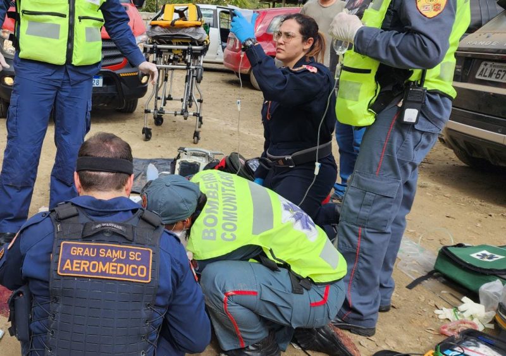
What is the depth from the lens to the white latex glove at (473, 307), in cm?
307.8
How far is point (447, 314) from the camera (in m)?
3.107
